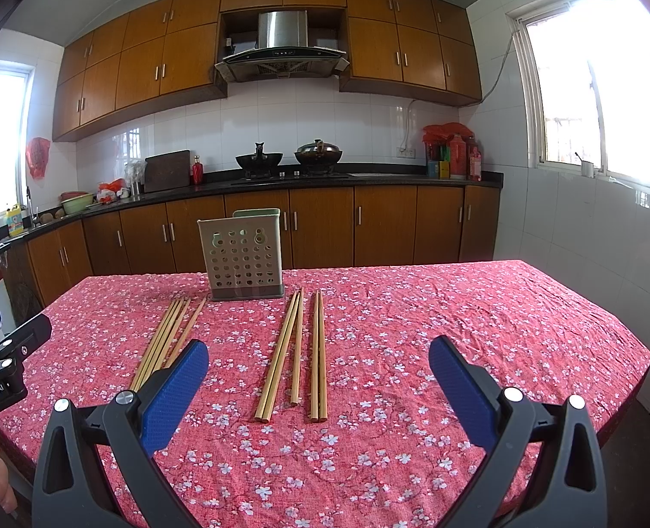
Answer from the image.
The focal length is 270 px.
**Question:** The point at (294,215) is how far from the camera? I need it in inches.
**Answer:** around 58.7 in

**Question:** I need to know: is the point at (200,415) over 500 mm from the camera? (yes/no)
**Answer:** no

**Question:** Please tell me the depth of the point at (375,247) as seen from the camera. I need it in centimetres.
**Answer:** around 163.2 cm

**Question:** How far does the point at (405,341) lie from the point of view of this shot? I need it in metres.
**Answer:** around 0.321 m

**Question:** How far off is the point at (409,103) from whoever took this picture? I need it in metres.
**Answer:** around 1.848 m

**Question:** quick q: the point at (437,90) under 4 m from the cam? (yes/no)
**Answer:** yes

